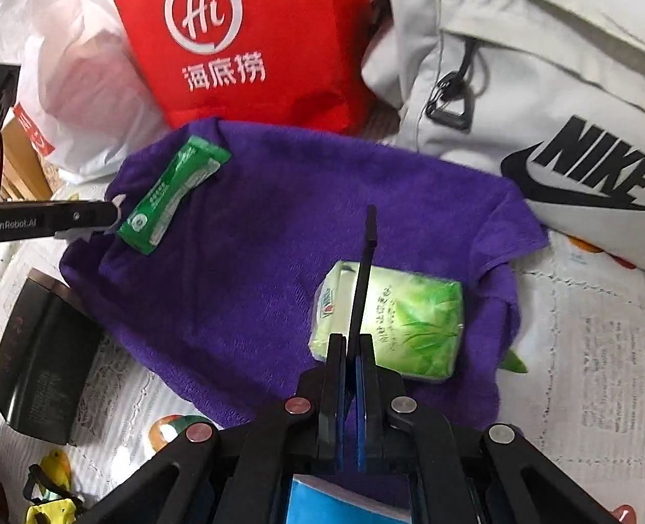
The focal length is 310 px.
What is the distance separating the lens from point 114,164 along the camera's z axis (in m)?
0.313

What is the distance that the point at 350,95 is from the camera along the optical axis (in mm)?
244

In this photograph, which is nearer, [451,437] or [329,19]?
[451,437]

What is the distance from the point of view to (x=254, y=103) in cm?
26.0

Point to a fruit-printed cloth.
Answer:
(624, 350)

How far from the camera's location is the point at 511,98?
5.71 inches

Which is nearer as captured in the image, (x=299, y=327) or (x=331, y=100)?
(x=299, y=327)

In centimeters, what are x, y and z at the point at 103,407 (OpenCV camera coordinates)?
(-16.6, 10.6, 17.4)

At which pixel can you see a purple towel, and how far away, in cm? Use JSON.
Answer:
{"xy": [267, 273], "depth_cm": 21.1}

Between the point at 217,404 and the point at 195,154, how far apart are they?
0.761 ft

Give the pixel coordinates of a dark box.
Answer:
(43,355)

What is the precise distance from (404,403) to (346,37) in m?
0.253

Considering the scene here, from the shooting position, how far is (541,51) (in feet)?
0.386

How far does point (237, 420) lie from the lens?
13.0cm

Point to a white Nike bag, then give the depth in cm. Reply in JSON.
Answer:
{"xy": [573, 120], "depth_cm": 12.7}

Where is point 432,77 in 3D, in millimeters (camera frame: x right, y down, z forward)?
(73, -127, 179)

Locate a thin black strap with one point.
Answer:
[363,283]

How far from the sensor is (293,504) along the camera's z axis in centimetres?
8.7

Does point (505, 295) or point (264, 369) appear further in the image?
point (264, 369)

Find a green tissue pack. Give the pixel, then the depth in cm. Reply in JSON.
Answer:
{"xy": [395, 324], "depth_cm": 15.4}

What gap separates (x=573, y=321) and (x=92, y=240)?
390 mm

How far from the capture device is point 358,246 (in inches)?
8.27

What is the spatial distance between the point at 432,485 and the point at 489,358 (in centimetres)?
10.3
